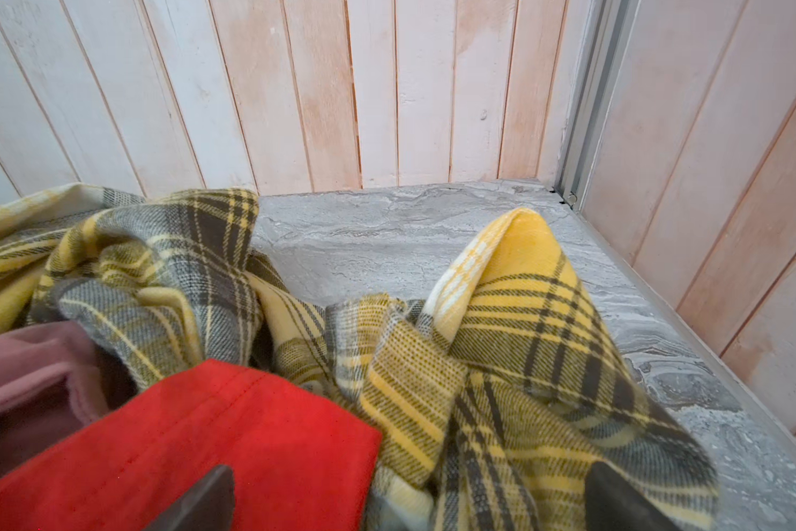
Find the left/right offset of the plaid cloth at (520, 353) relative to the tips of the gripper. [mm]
From here, 45 millimetres to the right.

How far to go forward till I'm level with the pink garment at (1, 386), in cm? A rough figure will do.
It's 3 centimetres.

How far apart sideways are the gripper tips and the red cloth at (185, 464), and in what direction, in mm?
56 millimetres to the left, more or less.

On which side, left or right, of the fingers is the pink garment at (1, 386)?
Hmm, left.

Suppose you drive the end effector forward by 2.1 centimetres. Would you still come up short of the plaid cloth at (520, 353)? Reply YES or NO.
YES

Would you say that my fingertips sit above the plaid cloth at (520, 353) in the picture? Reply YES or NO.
NO.

